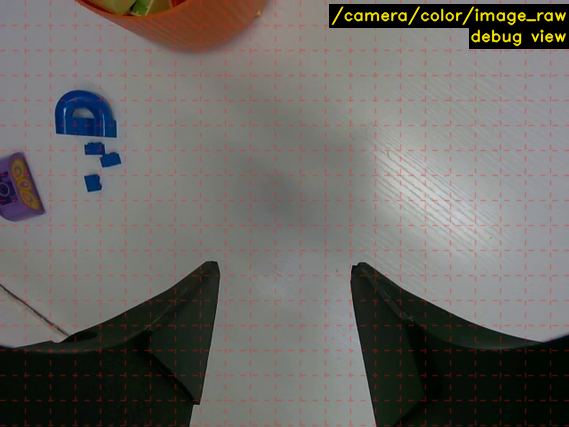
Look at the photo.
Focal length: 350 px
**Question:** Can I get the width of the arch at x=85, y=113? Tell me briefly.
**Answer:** I'd estimate 0.049 meters.

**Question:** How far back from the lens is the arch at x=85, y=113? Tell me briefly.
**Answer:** Depth: 0.314 meters.

